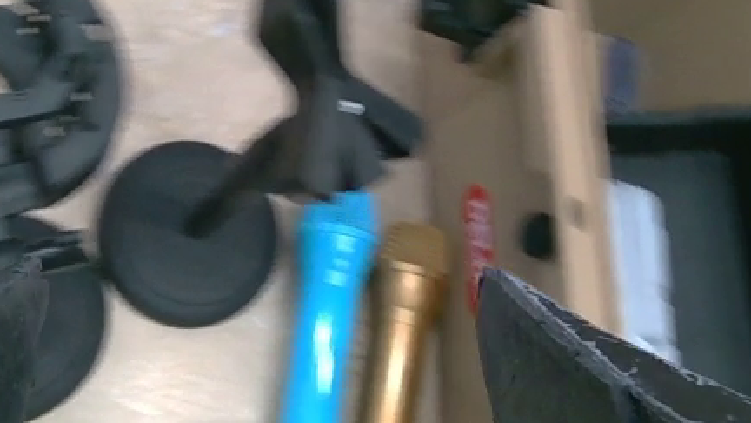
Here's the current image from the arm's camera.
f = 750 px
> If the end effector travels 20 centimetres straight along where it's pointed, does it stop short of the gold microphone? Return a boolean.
False
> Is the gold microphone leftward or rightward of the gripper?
Right.
